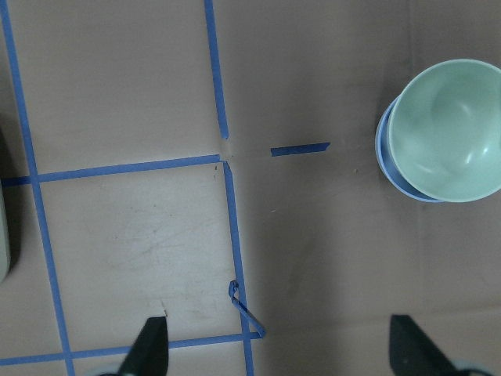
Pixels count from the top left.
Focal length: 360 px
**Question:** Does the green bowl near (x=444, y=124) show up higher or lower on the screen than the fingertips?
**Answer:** higher

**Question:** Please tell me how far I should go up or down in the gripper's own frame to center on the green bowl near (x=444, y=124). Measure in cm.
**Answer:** up 10.5 cm

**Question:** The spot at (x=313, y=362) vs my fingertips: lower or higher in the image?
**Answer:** lower

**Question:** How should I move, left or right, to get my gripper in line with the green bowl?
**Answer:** right

